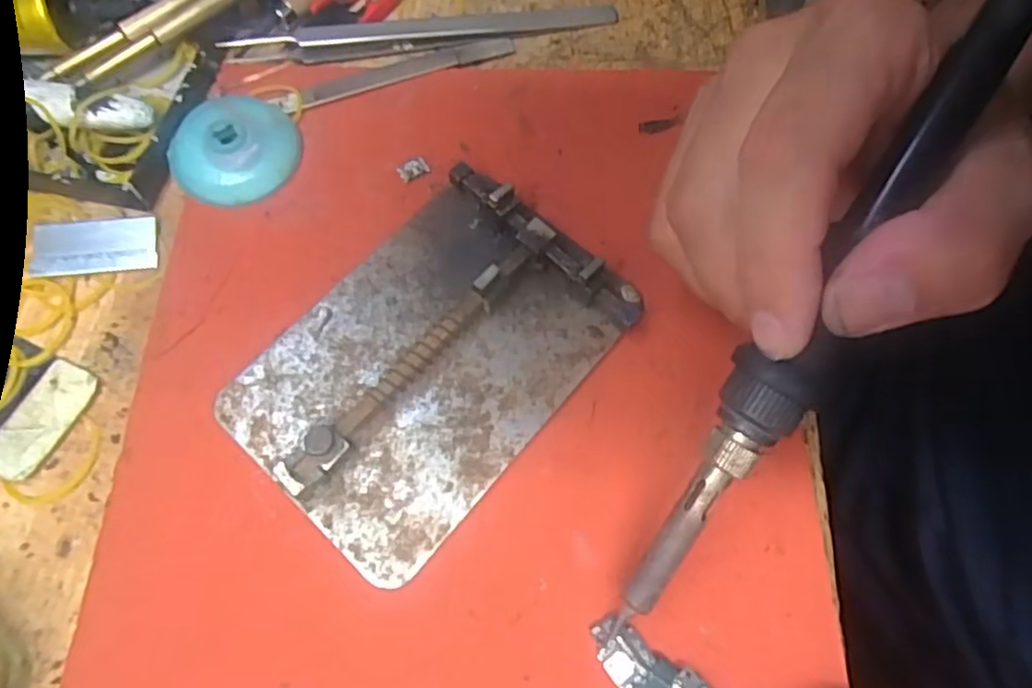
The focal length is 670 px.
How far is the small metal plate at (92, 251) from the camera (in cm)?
22.6
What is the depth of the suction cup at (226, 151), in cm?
23.5
